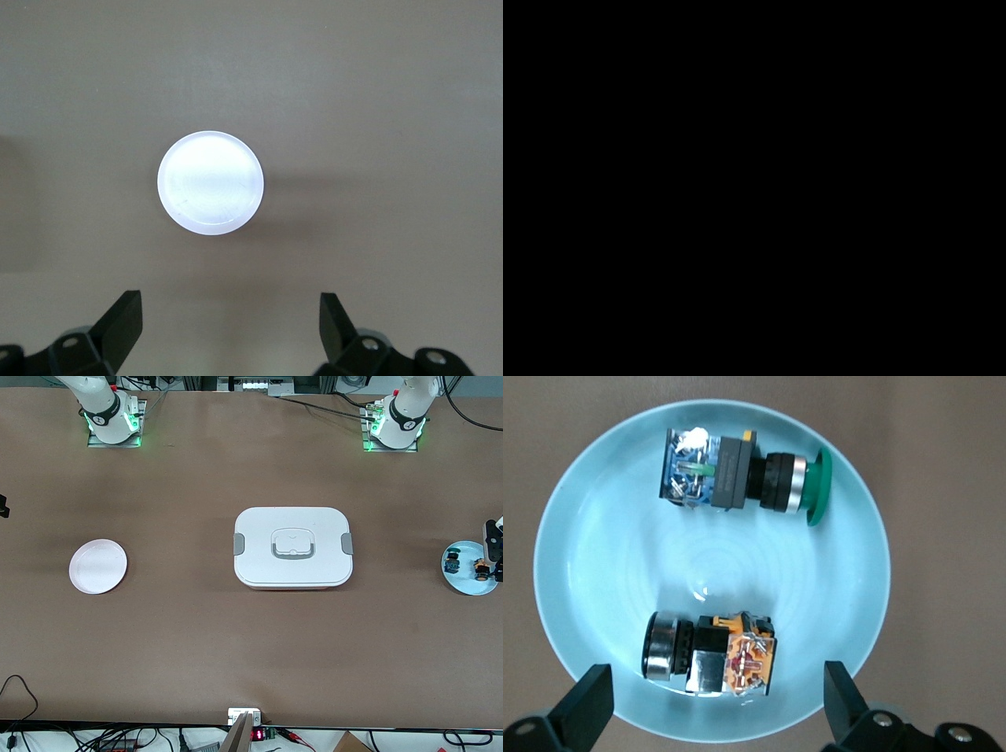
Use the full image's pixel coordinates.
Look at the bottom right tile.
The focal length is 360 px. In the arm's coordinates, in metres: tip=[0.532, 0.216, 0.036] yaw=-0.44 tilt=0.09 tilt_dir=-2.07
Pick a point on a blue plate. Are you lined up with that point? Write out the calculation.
Blue plate: at (612, 577)
Spot straight below the gripper: (723, 648)
Gap right in the image ≈ -0.064 m
Gap up in the image ≈ 0.032 m
Image right, in the arm's axes = (cos(yaw), sin(yaw)) = (cos(-0.44), sin(-0.44)) = (0.905, -0.426)
Image up, in the arm's axes = (-sin(yaw), cos(yaw)) = (0.426, 0.905)
Move = gap right × image right + gap up × image up = -0.064 × (0.905, -0.426) + 0.032 × (0.426, 0.905) = (-0.044, 0.056) m
Goal = tip + move = (0.532, 0.216) + (-0.044, 0.056) = (0.488, 0.272) m
Length of the move = √((-0.044)² + 0.056²) = 0.071 m
Lined up (within 0.02 m)? 0.071 ≥ 0.02, so no
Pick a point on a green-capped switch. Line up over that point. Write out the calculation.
Green-capped switch: at (741, 478)
Spot straight below the gripper: (723, 648)
Gap right in the image ≈ 0.011 m
Gap up in the image ≈ 0.087 m
Image right, in the arm's axes = (cos(yaw), sin(yaw)) = (cos(-0.44), sin(-0.44)) = (0.905, -0.426)
Image up, in the arm's axes = (-sin(yaw), cos(yaw)) = (0.426, 0.905)
Move = gap right × image right + gap up × image up = 0.011 × (0.905, -0.426) + 0.087 × (0.426, 0.905) = (0.047, 0.074) m
Goal = tip + move = (0.532, 0.216) + (0.047, 0.074) = (0.579, 0.290) m
Length of the move = √(0.047² + 0.074²) = 0.088 m
Already lined up (within 0.02 m)? 0.088 ≥ 0.02, so no
